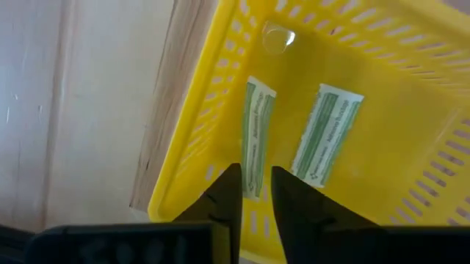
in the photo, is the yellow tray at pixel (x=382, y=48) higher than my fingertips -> yes
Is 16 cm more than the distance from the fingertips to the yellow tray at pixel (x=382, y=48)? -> yes
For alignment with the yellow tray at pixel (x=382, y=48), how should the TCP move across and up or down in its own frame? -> right 5.6 cm, then up 5.5 cm
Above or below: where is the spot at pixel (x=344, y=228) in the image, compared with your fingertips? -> below
